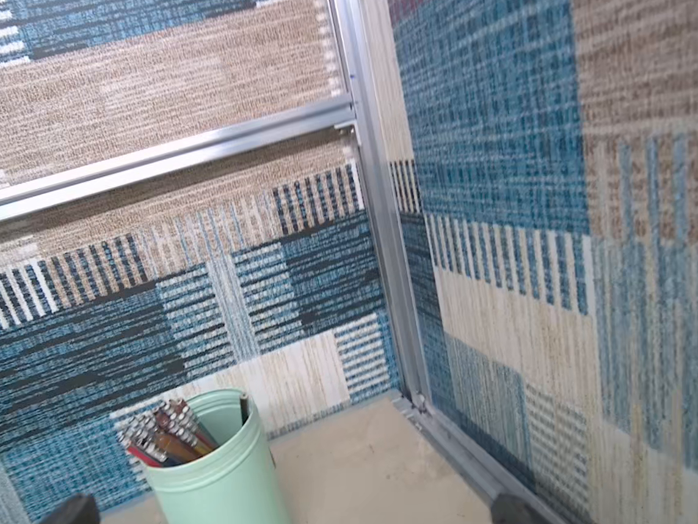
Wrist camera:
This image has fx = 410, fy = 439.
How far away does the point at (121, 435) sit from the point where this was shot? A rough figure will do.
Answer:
It's about 0.51 meters away.
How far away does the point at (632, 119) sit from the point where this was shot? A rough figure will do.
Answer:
It's about 0.27 meters away.
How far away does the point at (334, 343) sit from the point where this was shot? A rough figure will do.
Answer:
It's about 0.61 meters away.
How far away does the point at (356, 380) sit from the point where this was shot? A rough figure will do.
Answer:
It's about 0.63 meters away.
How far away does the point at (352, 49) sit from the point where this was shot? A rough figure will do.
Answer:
It's about 0.52 meters away.
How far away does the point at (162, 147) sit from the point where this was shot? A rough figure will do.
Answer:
It's about 0.45 meters away.
